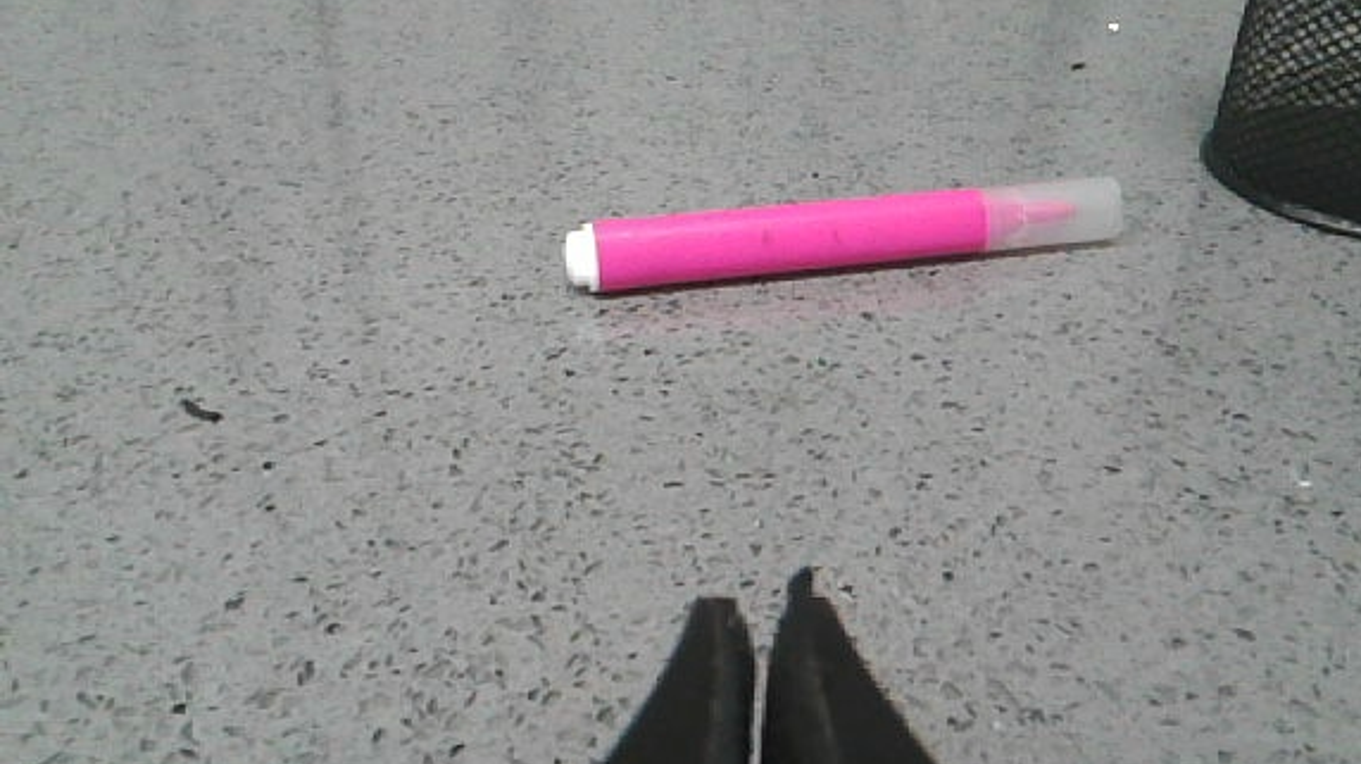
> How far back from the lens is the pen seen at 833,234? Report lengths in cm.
26 centimeters
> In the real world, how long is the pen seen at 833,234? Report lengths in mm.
135 millimeters
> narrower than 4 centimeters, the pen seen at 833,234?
yes
